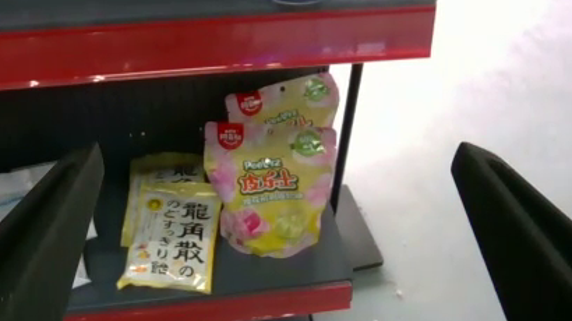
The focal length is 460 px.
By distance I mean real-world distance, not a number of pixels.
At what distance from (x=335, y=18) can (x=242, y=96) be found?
30.2cm

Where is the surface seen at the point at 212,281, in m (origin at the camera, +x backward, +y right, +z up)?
(-0.659, -0.109, -0.178)

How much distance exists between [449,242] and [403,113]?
633mm

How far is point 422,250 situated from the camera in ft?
4.72

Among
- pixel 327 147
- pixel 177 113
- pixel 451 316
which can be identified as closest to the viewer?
pixel 327 147

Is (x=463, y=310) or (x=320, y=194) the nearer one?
(x=320, y=194)

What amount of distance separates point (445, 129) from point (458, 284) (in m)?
0.71

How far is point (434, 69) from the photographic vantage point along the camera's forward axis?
2.16m

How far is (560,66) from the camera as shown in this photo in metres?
2.25

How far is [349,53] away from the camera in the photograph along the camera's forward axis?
368mm

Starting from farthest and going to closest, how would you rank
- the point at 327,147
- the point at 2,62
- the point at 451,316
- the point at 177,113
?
the point at 451,316 → the point at 177,113 → the point at 327,147 → the point at 2,62

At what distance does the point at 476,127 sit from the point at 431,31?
1640 millimetres

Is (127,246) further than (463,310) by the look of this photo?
No

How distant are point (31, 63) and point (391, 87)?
185.0 cm

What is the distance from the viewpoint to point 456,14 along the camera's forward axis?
2.54 m

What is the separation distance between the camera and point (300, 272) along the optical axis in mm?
686

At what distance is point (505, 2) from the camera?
2680mm

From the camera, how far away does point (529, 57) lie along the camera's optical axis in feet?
7.49

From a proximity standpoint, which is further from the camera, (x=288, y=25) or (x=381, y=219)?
(x=381, y=219)

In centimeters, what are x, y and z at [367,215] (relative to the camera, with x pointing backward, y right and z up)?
(-152.6, 26.0, -18.2)

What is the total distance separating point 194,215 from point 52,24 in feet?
1.46

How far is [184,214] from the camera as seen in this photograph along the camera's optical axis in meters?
0.72

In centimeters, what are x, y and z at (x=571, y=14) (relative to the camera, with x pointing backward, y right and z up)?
(-261.5, 150.2, 77.2)
